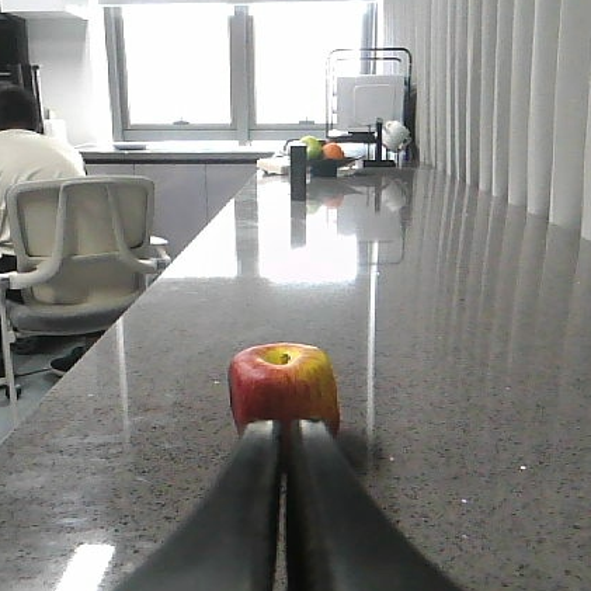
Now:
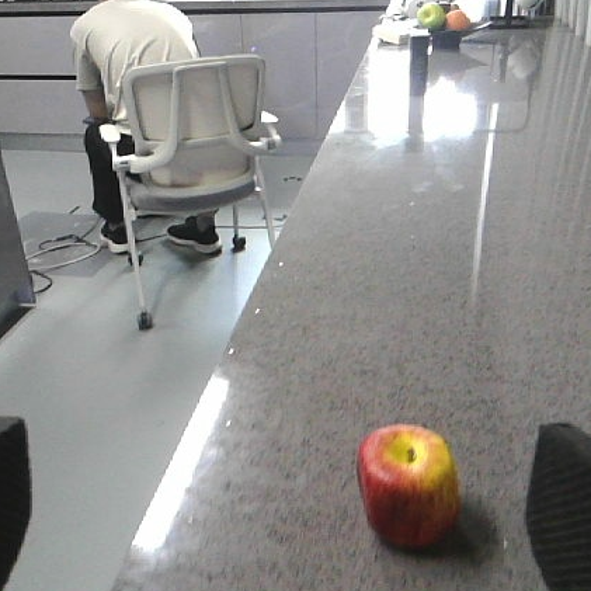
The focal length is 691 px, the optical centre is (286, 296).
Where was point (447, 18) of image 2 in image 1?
[323, 150]
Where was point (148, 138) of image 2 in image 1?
[31, 254]
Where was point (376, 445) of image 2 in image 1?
[249, 355]
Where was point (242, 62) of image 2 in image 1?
[131, 182]
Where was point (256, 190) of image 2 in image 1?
hidden
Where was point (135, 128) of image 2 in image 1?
[18, 245]
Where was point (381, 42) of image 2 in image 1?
[265, 174]
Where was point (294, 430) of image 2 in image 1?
[164, 396]
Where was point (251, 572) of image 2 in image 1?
[105, 498]
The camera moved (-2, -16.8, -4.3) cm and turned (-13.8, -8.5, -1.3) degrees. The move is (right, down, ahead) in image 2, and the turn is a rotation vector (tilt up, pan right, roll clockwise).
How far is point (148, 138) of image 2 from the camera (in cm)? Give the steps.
In image 1: (31, 254)
Lens distortion: small
Corrected for the turn = (31, 254) rotated by (13.8, 8.5, 1.3) degrees = (137, 82)
Shift in y = 82 − 138 = -56 px
Pixels from centre = 82 − 296 = -214 px
Depth = (focal length × move down − pixels from centre × move ahead) / shift = (691 × (-16.8) − (-214) × (-4.3)) / (-56) = (-11608.8 − 920.2) / (-56) = -12529 / (-56) = 223.7 cm
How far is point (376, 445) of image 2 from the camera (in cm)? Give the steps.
In image 1: (249, 355)
Lens distortion: small
Corrected for the turn = (249, 355) rotated by (13.8, 8.5, 1.3) degrees = (353, 187)
Shift in y = 187 − 445 = -258 px
Pixels from centre = 187 − 296 = -109 px
Depth = (focal length × move down − pixels from centre × move ahead) / shift = (691 × (-16.8) − (-109) × (-4.3)) / (-258) = (-11608.8 − 468.7) / (-258) = -12077.5 / (-258) = 46.8 cm
